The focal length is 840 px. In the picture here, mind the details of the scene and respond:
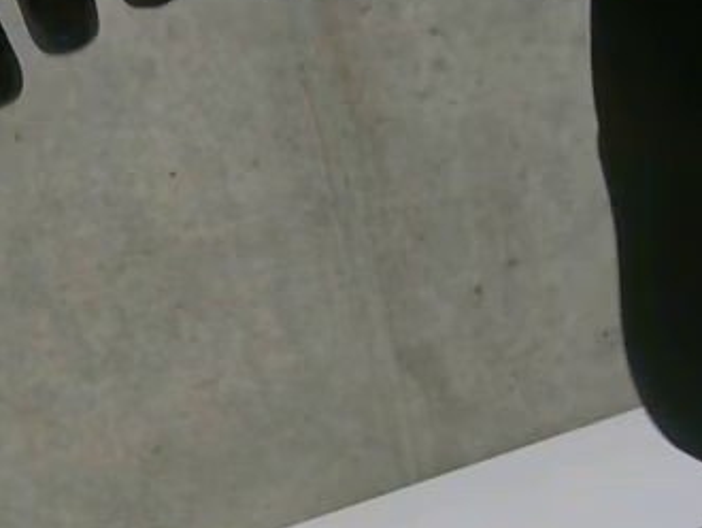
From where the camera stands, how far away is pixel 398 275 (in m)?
0.737

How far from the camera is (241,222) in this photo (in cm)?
69.7

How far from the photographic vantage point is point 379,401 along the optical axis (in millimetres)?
740

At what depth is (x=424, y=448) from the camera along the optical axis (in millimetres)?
754

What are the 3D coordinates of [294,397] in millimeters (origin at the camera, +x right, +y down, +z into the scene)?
(-49, 115, 719)

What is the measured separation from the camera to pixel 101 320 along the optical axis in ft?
2.203

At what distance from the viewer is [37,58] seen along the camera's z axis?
644mm

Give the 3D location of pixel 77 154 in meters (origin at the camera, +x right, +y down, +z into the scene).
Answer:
(-0.218, -0.087, 0.657)

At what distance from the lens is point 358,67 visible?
0.714m

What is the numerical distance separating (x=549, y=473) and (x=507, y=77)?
1.138 ft

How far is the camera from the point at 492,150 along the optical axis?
29.60 inches

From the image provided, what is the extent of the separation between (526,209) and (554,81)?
0.384 ft

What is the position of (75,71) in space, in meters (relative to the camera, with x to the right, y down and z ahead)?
(-0.218, -0.152, 0.652)

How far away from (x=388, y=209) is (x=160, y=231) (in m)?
0.196

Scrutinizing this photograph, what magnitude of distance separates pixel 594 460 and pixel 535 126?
298 mm

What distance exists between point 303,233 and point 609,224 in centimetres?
29.2

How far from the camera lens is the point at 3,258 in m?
0.648

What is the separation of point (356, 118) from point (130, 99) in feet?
0.618
